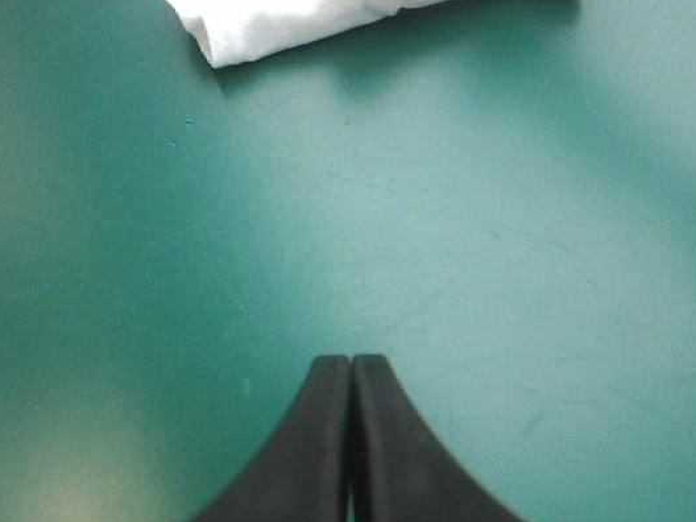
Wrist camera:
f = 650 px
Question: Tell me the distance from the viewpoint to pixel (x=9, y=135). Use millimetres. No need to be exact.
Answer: 356 mm

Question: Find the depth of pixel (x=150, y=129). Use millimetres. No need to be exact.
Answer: 356 mm

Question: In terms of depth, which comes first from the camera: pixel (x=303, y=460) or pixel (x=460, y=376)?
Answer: pixel (x=303, y=460)

